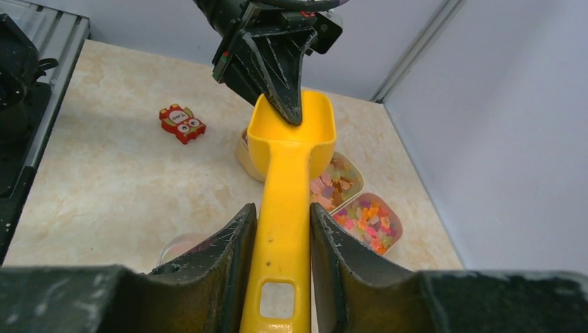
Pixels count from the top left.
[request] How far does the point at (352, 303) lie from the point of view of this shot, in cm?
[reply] 6.6 cm
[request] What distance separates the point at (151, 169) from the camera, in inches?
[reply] 17.9 in
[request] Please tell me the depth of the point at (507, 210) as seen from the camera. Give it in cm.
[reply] 55.7 cm
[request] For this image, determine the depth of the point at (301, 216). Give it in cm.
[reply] 14.1 cm
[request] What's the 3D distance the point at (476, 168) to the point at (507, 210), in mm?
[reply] 99 mm
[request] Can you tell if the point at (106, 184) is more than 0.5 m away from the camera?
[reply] No
